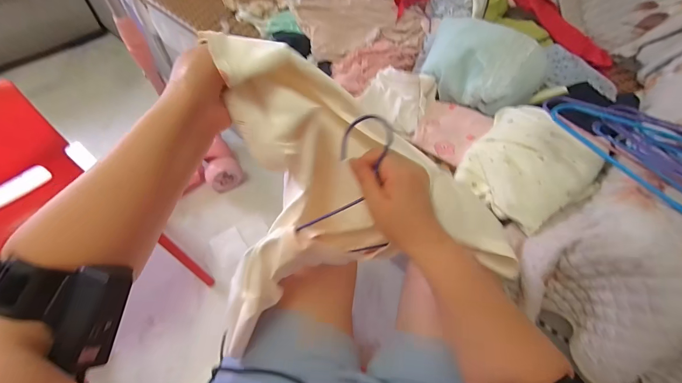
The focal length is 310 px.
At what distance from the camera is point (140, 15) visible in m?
1.09

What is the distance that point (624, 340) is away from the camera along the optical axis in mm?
399

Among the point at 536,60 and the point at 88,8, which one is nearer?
the point at 536,60

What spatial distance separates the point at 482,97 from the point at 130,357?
3.367 feet

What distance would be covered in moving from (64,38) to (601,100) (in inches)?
85.14

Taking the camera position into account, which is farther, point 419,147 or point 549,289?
point 419,147

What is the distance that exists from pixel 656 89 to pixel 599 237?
1.534 ft

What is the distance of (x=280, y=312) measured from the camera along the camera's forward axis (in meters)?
0.41

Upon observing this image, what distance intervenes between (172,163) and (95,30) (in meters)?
1.82

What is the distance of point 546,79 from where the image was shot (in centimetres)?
74.7

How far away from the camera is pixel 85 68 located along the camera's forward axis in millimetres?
1557

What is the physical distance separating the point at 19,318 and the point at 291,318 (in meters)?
0.26

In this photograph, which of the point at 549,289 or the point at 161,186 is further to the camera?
the point at 549,289

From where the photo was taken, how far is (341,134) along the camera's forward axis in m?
0.34

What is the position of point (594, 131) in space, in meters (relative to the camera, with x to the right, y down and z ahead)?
(0.383, -0.090, 0.473)

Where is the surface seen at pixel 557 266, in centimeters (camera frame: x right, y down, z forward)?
(31.3, 10.8, 45.5)

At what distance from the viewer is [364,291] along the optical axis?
0.86 meters

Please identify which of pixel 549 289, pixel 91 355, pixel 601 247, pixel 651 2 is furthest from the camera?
pixel 651 2

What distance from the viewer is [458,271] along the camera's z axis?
1.040ft

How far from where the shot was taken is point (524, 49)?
65.9 centimetres

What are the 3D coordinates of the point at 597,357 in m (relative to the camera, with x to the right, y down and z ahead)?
(0.346, 0.225, 0.424)

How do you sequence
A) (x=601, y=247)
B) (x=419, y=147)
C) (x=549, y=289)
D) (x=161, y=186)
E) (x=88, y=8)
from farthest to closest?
(x=88, y=8), (x=419, y=147), (x=549, y=289), (x=601, y=247), (x=161, y=186)

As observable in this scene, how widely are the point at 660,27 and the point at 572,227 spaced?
2.171 ft
